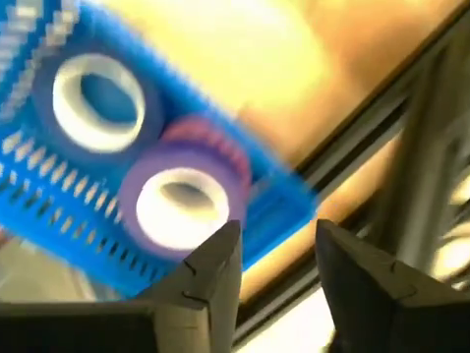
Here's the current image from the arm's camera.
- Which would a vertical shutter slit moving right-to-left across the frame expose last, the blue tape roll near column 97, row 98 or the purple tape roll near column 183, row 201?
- The blue tape roll
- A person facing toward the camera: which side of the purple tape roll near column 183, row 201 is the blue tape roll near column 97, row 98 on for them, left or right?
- Right
